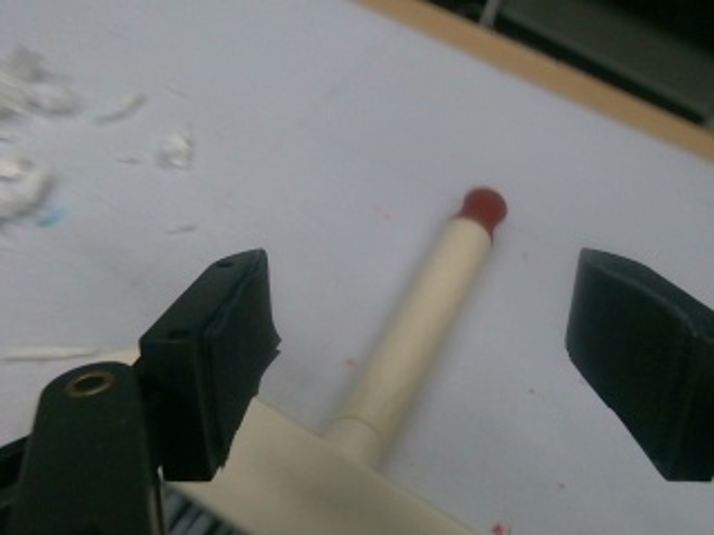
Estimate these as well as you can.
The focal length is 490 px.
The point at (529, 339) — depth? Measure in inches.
Approx. 8.1 in.
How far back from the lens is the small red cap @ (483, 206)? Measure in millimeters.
Approx. 235 mm.
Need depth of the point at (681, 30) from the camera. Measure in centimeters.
Approx. 128.8 cm.
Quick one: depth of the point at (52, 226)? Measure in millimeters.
Approx. 193 mm.
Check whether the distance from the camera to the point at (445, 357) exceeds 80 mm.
Yes.
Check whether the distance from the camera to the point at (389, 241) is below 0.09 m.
No.
